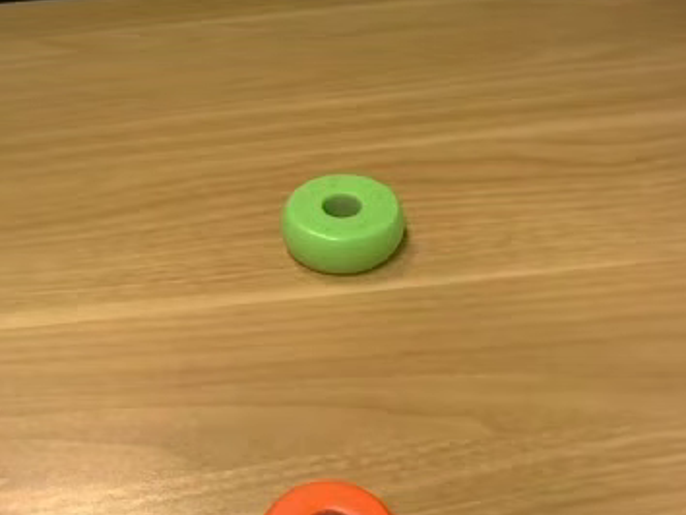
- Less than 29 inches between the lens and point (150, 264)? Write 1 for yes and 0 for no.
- 1
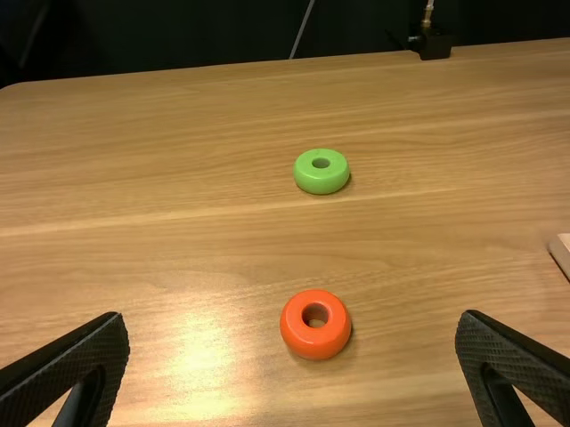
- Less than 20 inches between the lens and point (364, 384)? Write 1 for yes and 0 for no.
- 1
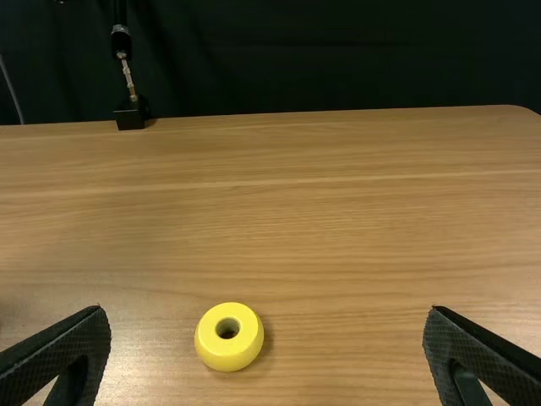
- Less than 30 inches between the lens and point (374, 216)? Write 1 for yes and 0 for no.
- 1
